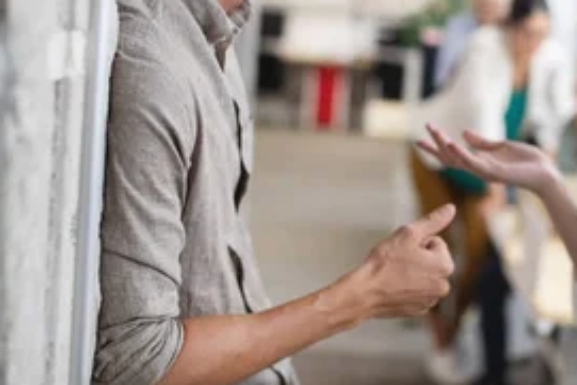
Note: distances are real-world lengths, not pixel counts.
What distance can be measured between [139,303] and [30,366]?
0.19 metres

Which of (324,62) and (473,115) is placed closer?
(473,115)

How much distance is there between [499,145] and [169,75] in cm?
75

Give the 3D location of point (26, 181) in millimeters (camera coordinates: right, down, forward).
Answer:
(-201, -10, 826)

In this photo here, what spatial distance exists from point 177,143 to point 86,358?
0.81ft

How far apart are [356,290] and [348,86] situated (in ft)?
41.8

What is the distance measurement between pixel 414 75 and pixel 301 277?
25.0ft

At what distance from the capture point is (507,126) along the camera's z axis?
438 centimetres

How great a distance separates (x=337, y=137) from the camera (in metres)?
13.1

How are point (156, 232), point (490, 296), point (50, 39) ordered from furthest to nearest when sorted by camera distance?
1. point (490, 296)
2. point (156, 232)
3. point (50, 39)

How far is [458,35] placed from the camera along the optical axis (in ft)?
22.6

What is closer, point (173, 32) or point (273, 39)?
point (173, 32)

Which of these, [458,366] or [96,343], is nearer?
[96,343]

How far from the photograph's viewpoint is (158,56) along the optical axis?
3.67 feet

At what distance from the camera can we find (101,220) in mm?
1058

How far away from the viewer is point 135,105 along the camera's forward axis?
108 centimetres

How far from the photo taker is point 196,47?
1.20 m

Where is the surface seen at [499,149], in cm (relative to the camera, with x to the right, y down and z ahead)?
(36, -7, 170)

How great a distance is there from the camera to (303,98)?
13.9m

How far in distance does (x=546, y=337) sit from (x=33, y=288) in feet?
9.93

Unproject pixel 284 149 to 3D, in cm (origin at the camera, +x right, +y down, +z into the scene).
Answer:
(-4, -48, 1162)

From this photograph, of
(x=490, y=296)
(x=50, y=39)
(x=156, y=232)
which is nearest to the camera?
(x=50, y=39)

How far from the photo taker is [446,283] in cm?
123
